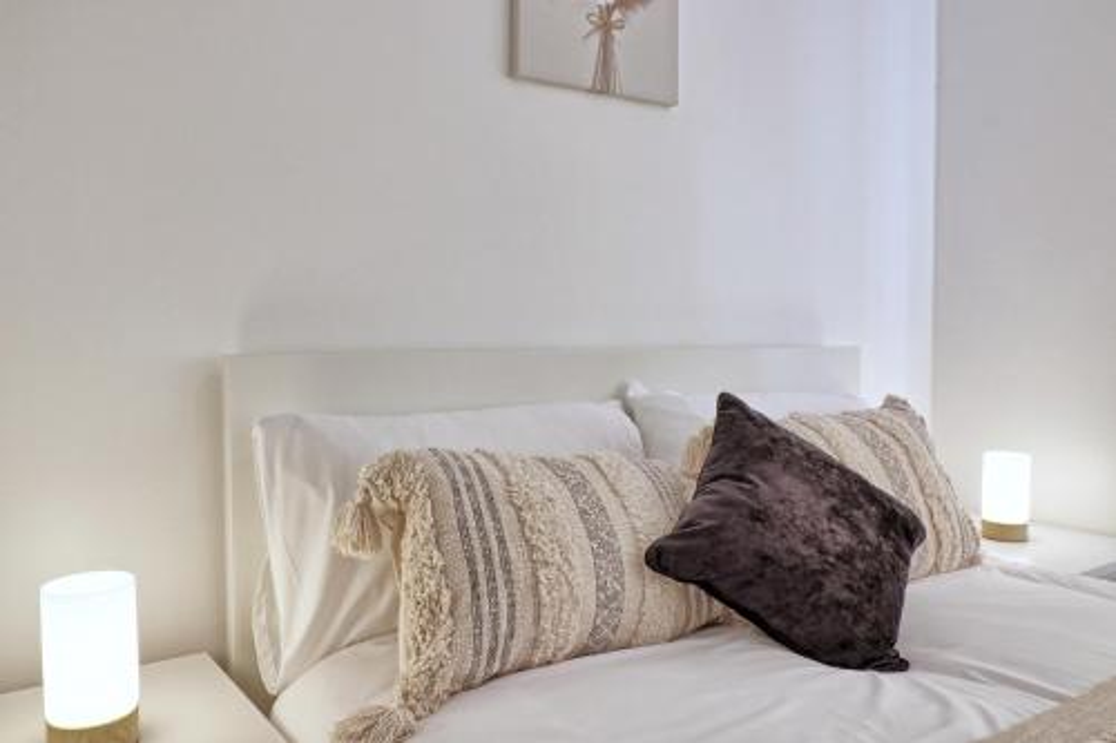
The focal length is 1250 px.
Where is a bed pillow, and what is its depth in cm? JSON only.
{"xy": [514, 565], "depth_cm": 170.6}
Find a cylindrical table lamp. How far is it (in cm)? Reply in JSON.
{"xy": [1005, 496], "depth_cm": 266.4}
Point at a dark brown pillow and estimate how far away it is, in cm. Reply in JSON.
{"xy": [795, 543], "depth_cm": 183.5}
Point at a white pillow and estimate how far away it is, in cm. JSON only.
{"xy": [329, 474], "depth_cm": 191.0}
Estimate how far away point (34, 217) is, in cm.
187.0
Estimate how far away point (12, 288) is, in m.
1.857
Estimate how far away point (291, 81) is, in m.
2.073
